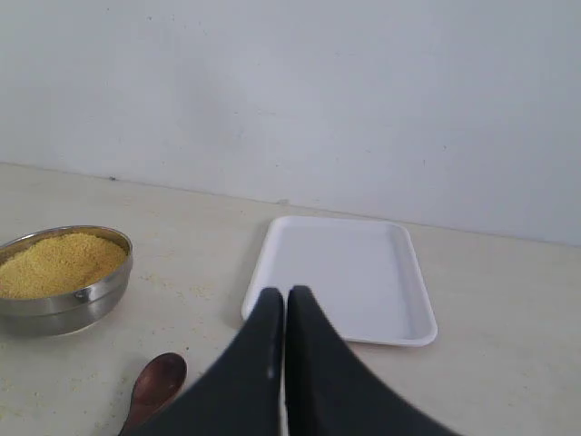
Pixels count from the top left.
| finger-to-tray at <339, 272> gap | 44 centimeters |
